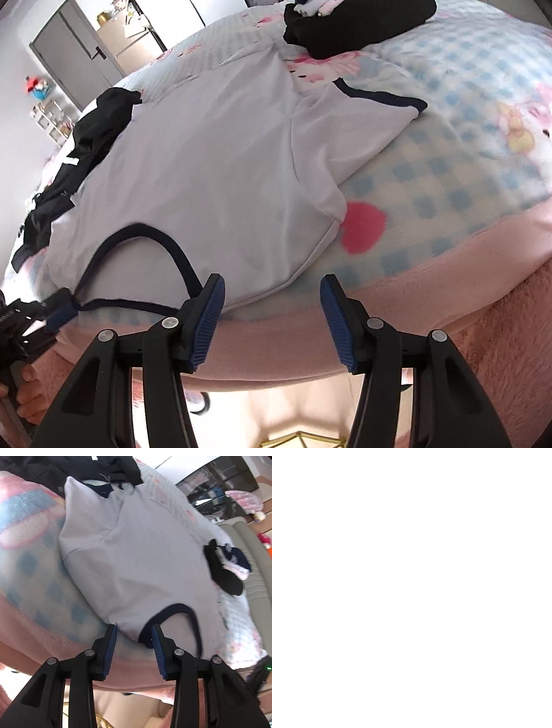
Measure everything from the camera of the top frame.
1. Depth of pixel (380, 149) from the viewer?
Depth: 15.4 centimeters.
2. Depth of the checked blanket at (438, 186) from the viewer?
Depth: 12.5 centimeters.
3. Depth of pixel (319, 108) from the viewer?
Depth: 20.3 centimeters.
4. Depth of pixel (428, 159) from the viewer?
Depth: 13.6 centimeters.
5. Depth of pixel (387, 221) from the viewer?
Depth: 13.0 centimeters.
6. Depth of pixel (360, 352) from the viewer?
Depth: 6.5 centimeters.
